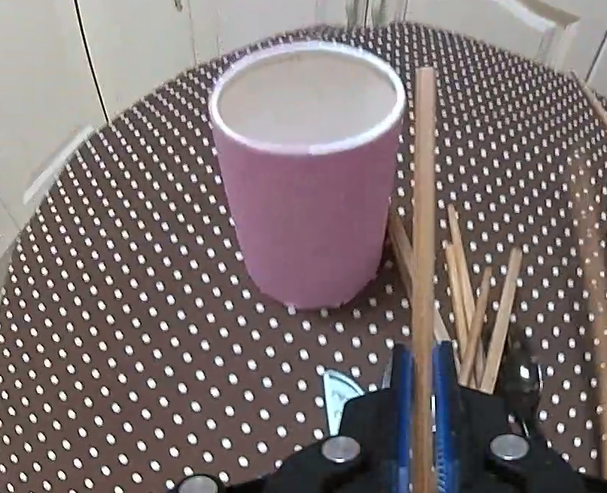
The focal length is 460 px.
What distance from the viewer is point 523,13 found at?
0.600m

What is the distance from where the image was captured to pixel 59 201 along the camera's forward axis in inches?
11.83

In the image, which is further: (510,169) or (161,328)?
(510,169)

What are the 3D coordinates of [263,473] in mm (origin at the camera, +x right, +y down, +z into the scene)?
(-23, 102, 192)

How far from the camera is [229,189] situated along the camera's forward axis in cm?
20.4

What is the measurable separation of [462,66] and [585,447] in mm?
342

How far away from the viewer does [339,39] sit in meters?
0.417

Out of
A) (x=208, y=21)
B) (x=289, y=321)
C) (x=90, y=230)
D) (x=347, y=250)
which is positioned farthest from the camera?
(x=208, y=21)

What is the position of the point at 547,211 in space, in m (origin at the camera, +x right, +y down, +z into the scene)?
(0.164, -0.024, 0.278)

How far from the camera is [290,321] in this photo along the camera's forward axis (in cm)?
23.7

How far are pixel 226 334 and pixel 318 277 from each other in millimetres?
59

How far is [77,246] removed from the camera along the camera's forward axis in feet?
0.902

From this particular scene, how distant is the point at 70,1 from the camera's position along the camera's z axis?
3.110ft

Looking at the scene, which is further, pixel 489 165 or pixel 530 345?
pixel 489 165

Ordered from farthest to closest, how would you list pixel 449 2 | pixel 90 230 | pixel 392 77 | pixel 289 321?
pixel 449 2 > pixel 90 230 > pixel 289 321 > pixel 392 77

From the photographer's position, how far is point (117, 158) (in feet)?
1.061

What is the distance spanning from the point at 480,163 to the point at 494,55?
0.176 m

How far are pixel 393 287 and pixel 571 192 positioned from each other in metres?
0.160

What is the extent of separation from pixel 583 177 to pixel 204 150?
0.930 feet

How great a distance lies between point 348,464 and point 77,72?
51.78 inches

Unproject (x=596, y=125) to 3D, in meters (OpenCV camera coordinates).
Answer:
(0.257, -0.111, 0.339)

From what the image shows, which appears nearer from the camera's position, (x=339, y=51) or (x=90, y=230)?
(x=339, y=51)

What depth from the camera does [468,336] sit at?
0.219m
